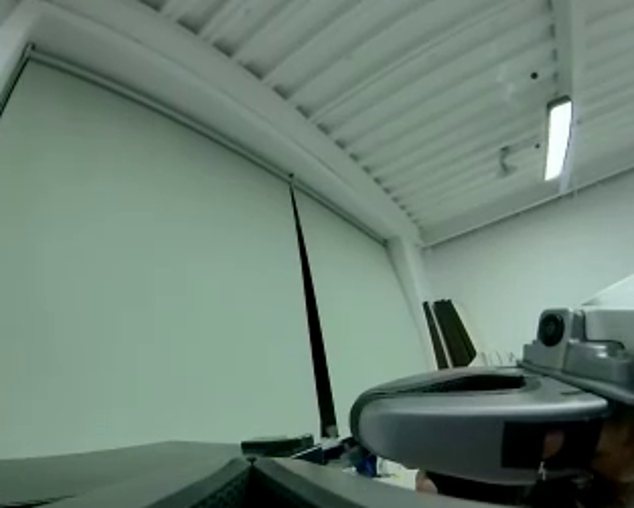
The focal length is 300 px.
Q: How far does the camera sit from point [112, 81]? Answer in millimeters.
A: 1200
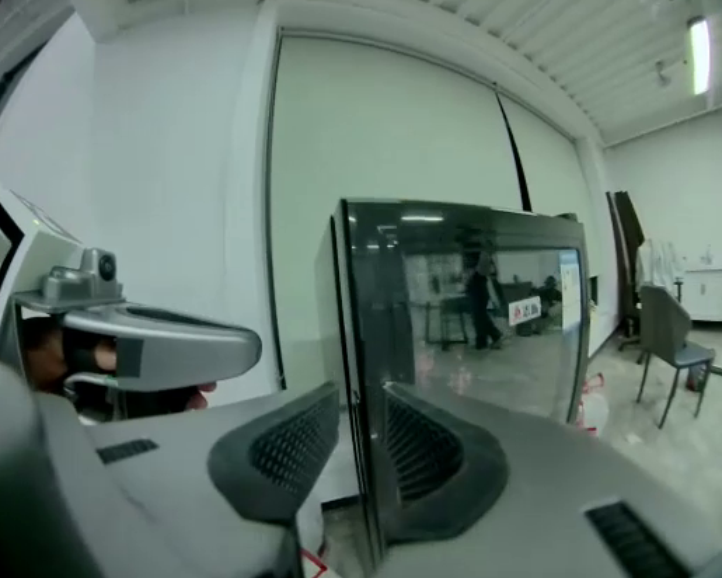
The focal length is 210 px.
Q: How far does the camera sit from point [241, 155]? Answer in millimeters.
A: 589
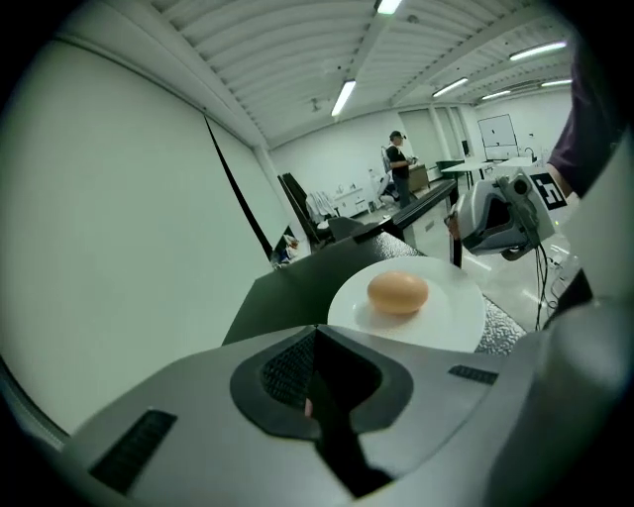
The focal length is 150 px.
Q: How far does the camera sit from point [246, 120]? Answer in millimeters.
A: 1849
